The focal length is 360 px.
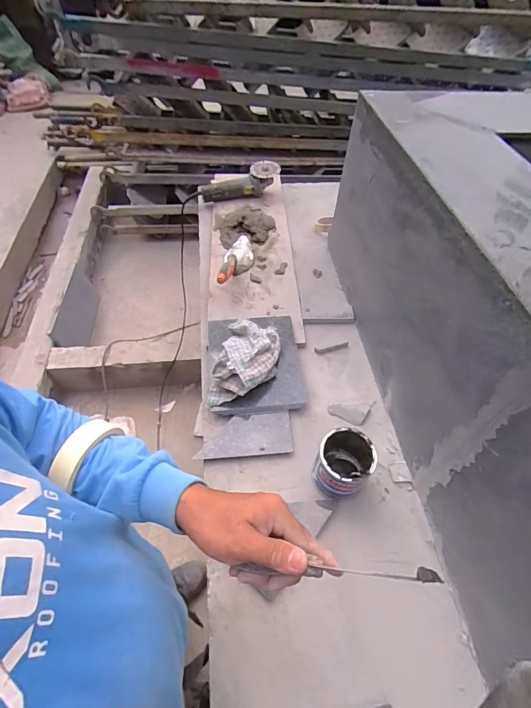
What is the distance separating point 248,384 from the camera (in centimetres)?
77.0

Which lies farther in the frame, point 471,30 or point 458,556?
point 471,30

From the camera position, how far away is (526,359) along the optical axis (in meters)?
0.433

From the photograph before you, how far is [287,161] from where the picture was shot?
2.258m

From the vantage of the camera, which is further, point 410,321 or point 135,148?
point 135,148

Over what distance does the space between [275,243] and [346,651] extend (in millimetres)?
1046

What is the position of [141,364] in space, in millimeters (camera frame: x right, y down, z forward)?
(-550, 45, 1598)

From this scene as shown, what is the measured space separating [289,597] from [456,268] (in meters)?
0.610

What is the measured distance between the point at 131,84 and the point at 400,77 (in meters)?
1.595

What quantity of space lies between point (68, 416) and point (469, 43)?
2873mm

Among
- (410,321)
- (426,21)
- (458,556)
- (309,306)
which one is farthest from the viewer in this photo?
(426,21)

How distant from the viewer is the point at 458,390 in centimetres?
56.9

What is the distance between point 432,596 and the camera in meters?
0.613

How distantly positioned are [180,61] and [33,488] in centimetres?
252.5

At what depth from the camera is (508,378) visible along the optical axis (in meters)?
0.461

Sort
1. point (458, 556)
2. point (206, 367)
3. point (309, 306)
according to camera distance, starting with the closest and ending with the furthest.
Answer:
1. point (458, 556)
2. point (206, 367)
3. point (309, 306)

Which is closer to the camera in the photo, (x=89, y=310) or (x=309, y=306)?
(x=309, y=306)

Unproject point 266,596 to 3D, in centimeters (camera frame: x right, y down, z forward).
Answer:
(0.2, 40.8, 60.9)

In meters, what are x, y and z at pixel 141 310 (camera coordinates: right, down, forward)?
(-0.713, -0.253, 2.079)

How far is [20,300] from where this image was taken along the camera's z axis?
2241 mm

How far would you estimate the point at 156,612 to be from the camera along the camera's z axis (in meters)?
0.323

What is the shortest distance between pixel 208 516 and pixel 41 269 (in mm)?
2645

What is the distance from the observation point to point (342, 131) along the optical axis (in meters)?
2.244
